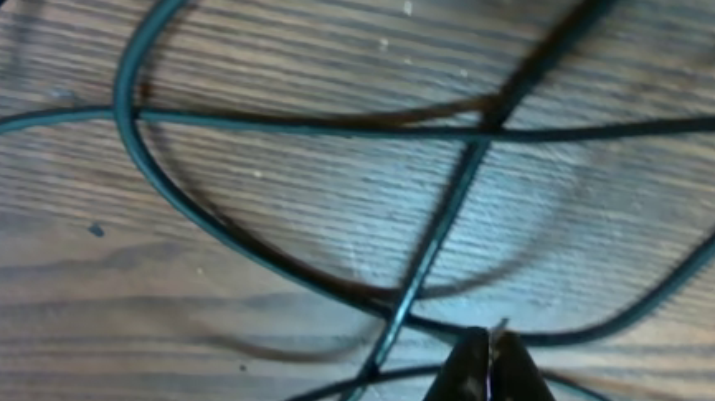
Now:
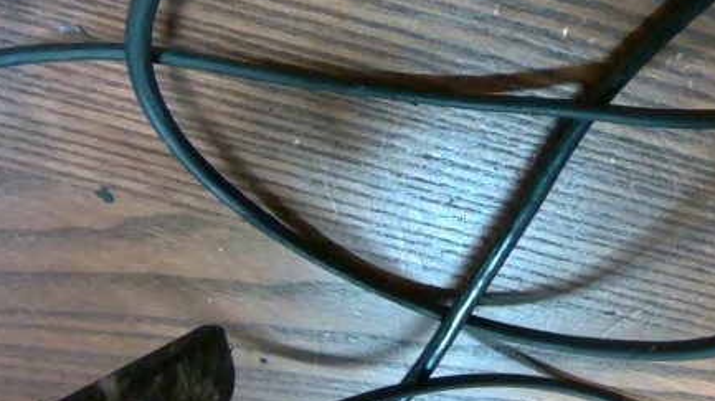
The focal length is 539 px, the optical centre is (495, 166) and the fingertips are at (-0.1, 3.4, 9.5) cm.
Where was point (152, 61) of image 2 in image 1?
[134, 117]
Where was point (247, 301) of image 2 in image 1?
[224, 314]
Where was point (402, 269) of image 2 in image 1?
[355, 276]
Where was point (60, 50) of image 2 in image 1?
[57, 114]
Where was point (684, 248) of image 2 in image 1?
[585, 241]
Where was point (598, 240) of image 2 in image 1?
[514, 239]
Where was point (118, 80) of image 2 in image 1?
[105, 133]
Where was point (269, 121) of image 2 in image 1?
[233, 159]
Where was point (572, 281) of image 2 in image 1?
[496, 275]
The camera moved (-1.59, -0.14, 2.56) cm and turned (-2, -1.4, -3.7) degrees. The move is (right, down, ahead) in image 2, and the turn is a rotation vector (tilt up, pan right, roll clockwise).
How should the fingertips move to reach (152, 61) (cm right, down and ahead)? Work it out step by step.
In image 1: (134, 117)
Lens distortion: small
With the camera's turn undone = (134, 117) rotated by (2, 1.4, 3.7) degrees = (156, 76)
Disparity in y = 76 - 61 = 15 px
Pixels from centre = 76 - 166 = -90 px
Depth = (focal length * move down - pixels from centre * move ahead) / disparity = (539 * (-0.14) - (-90) * 2.56) / 15 = (-75.46 - (-230.4)) / 15 = 154.94 / 15 = 10.3 cm
Right of the camera = (x - centre x) * depth / focal length = (152 - 495) * 10.3 / 539 = -6.6 cm
Down from the camera = (y - centre y) * depth / focal length = (61 - 166) * 10.3 / 539 = -2.0 cm
From the fingertips = (right, down, depth) - fingertips = (-6.6, -2.0, 10.3) - (-0.1, 3.4, 9.5) = (-6.5, -5.4, 0.8) cm
Between the fingers? no
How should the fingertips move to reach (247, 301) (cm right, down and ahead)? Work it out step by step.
In image 1: (224, 314)
Lens distortion: small
With the camera's turn undone = (224, 314) rotated by (2, 1.4, 3.7) degrees = (234, 275)
Disparity in y = 275 - 301 = -26 px
Pixels from centre = 275 - 166 = 109 px
Depth = (focal length * move down - pixels from centre * move ahead) / disparity = (539 * (-0.14) - 109 * 2.56) / (-26) = (-75.46 - 279.04) / (-26) = -354.5 / (-26) = 13.6 cm
Right of the camera = (x - centre x) * depth / focal length = (247 - 495) * 13.6 / 539 = -6.3 cm
Down from the camera = (y - centre y) * depth / focal length = (301 - 166) * 13.6 / 539 = 3.4 cm
From the fingertips = (right, down, depth) - fingertips = (-6.3, 3.4, 13.6) - (-0.1, 3.4, 9.5) = (-6.2, 0.0, 4.1) cm
Between the fingers? no
